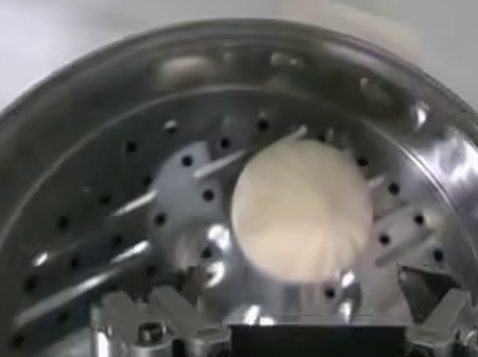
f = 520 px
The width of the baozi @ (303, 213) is 2.9 inches.
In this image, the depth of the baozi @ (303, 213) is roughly 9.8 inches.
